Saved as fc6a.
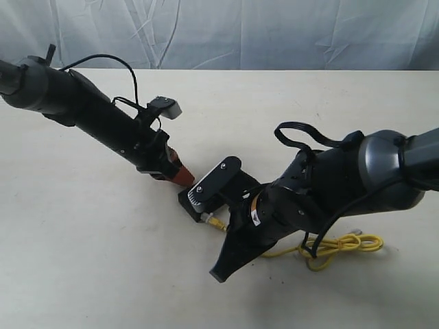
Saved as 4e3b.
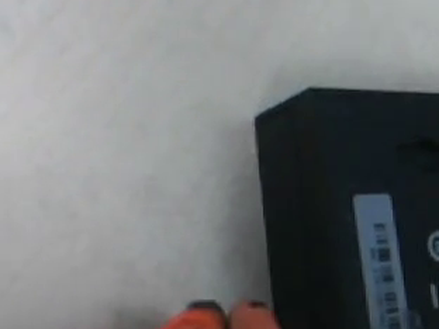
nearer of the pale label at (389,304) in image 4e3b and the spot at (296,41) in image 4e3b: the pale label at (389,304) in image 4e3b
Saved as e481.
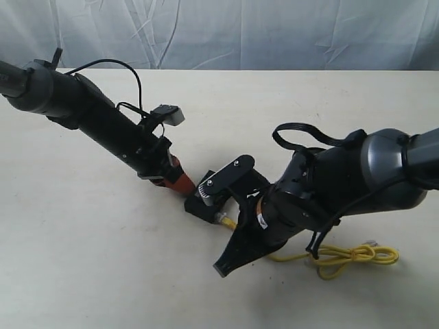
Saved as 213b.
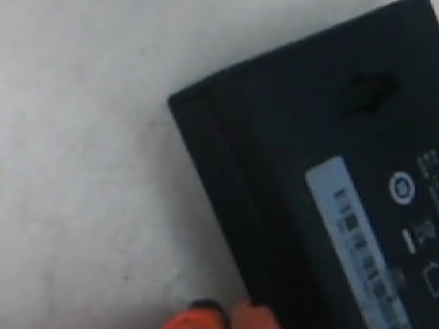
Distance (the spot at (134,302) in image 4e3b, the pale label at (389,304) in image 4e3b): 4.5 cm
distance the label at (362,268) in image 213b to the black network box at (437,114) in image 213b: 3.4 cm
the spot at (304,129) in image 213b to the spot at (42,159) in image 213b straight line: 4.3 cm
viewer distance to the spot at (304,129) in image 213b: 11.0 cm
